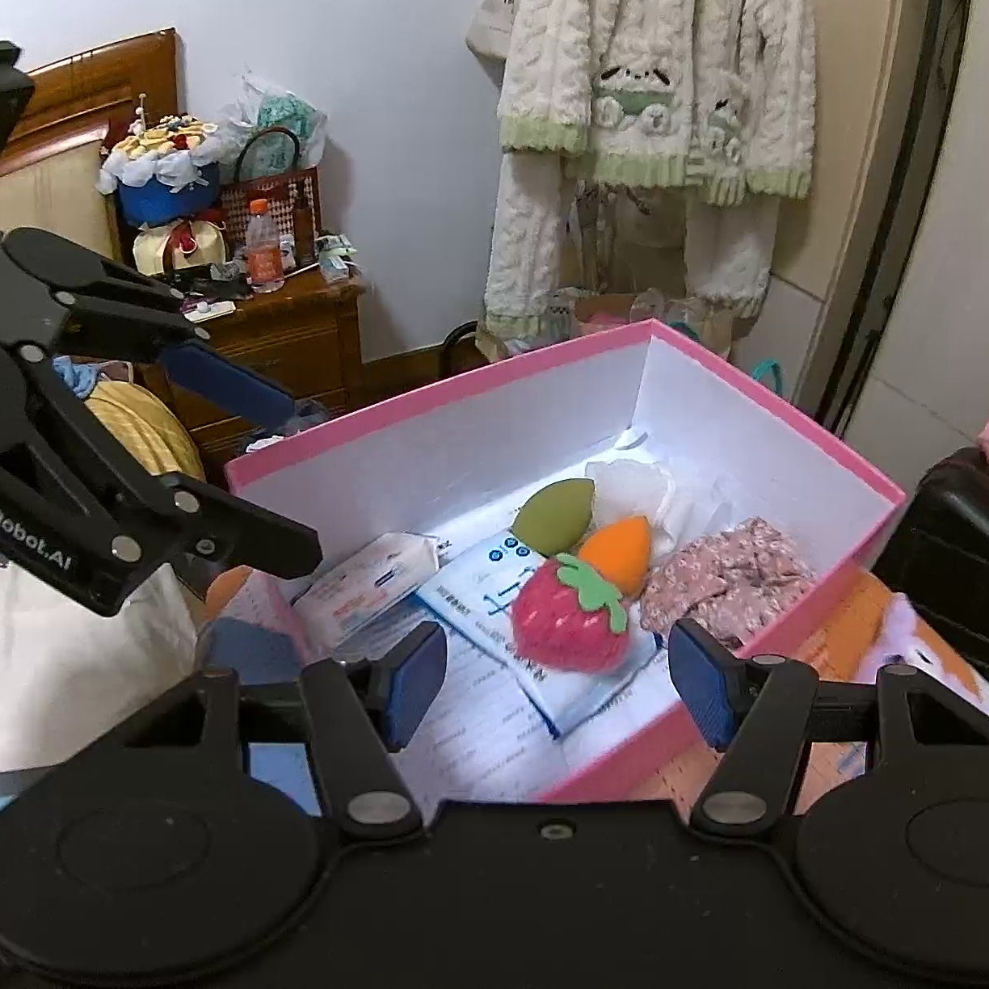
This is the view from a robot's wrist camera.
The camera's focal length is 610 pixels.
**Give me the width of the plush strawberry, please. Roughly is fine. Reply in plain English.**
Close to 5 cm.

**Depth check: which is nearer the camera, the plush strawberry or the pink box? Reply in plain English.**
The plush strawberry sits closer.

